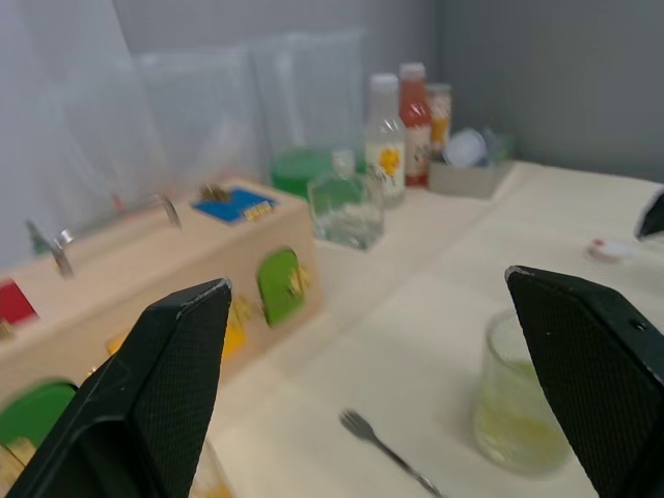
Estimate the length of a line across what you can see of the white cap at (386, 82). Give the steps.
Actual span ≈ 3.9 cm
Edges: (370, 82), (397, 82)
Span in the image = 397 - 370 = 27 px
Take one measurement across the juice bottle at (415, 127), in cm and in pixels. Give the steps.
Actual span ≈ 19.4 cm
Edges: (415, 63), (415, 186)
Span in the image = 186 - 63 = 123 px
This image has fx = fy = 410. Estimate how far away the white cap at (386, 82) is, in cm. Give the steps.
Distance from the camera = focal length * actual span / span in the image = 410 * 3.9 / 27 = 59.2 cm
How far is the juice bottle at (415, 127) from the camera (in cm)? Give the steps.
Distance from the camera = focal length * actual span / span in the image = 410 * 19.4 / 123 = 64.7 cm
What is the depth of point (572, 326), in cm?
7.6
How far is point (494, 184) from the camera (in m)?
0.64
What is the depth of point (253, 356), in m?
0.39
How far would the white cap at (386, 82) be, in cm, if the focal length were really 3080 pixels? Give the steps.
Distance from the camera = focal length * actual span / span in the image = 3080 * 3.9 / 27 = 444.9 cm
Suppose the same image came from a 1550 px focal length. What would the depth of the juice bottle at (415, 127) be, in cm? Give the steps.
Distance from the camera = focal length * actual span / span in the image = 1550 * 19.4 / 123 = 244.5 cm
